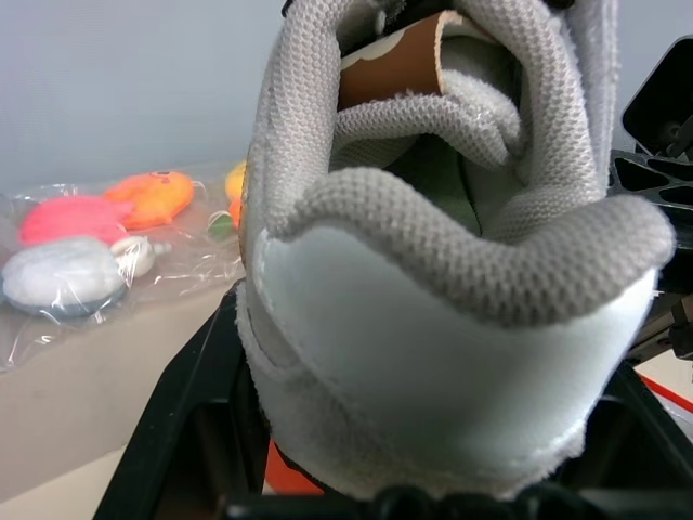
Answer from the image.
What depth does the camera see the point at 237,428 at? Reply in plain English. Looking through the camera, the point at 237,428 is about 6.2 centimeters away.
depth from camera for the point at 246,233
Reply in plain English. The camera is separated from the point at 246,233 by 6.4 centimeters.
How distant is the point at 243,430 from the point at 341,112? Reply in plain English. distance from the point at 341,112 to the point at 243,430 is roughly 5.1 centimeters
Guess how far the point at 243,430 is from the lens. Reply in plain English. The z-distance from the camera to the point at 243,430 is 6.3 centimeters.
